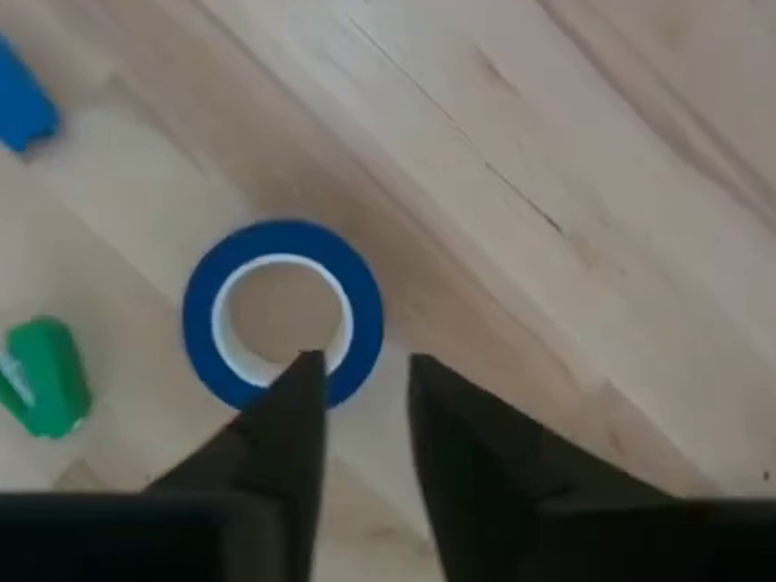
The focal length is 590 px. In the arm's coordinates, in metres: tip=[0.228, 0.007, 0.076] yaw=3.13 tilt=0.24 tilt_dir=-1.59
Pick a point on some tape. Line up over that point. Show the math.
Tape: at (281, 241)
Spot straight below the gripper: (349, 307)
Gap right in the image ~ -0.021 m
Gap up in the image ~ 0.020 m
Image right, in the arm's axes = (cos(yaw), sin(yaw)) = (cos(3.13), sin(3.13)) = (-1.000, 0.012)
Image up, in the arm's axes = (-sin(yaw), cos(yaw)) = (-0.012, -1.000)
Move = gap right * image right + gap up * image up = -0.021 * (-1.000, 0.012) + 0.020 * (-0.012, -1.000) = (0.021, -0.020) m
Goal = tip + move = (0.228, 0.007) + (0.021, -0.020) = (0.249, -0.013) m
Distance to move = sqrt(0.021**2 + (-0.020)**2) = 0.029 m
Lined up already (within 0.02 m)? 0.029 >= 0.02, so no
